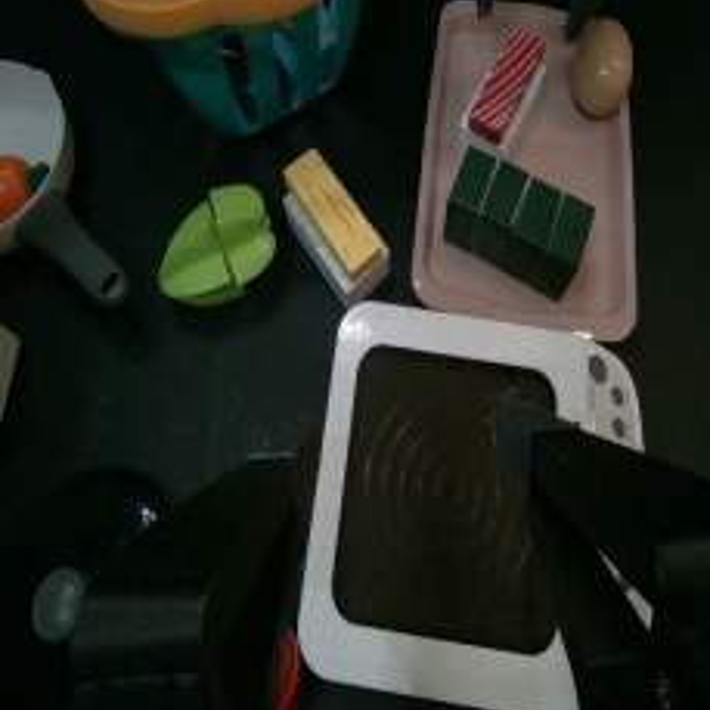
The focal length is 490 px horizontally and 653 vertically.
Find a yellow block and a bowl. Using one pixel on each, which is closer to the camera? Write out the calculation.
Yellow block: pixel (333, 221), depth ≈ 31.3 cm
Bowl: pixel (26, 153), depth ≈ 36.1 cm
Comparison: 31.3 < 36.1
Answer: yellow block
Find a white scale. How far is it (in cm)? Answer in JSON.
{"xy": [460, 494], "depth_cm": 26.0}
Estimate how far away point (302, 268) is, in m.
0.339
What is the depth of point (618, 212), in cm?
34.8
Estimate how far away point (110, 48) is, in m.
0.397
